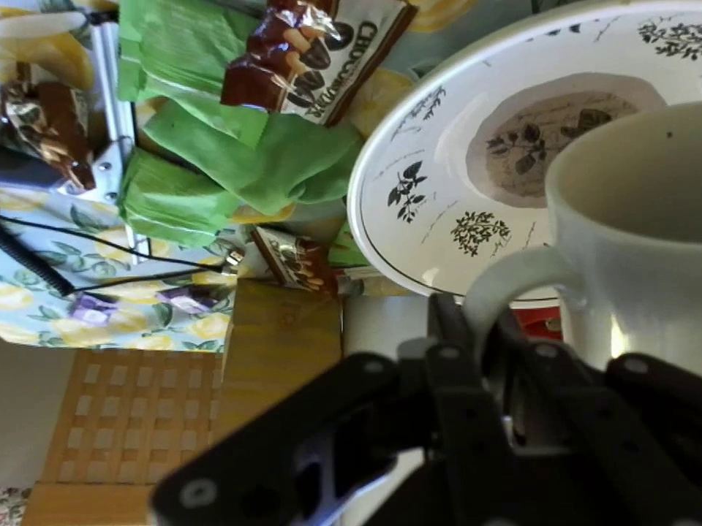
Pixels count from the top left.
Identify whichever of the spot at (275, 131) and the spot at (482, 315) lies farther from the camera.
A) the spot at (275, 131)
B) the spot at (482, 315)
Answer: A
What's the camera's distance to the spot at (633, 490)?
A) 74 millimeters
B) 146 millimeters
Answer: A
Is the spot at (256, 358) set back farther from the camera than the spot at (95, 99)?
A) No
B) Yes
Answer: B
